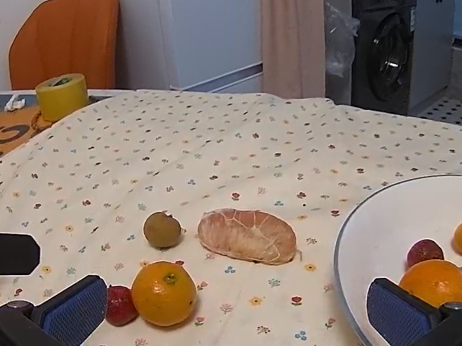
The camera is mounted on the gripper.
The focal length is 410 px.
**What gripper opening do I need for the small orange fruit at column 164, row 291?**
1.5 in

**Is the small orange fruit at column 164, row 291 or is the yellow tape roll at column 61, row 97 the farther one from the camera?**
the yellow tape roll

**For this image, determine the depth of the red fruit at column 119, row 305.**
9.2 in

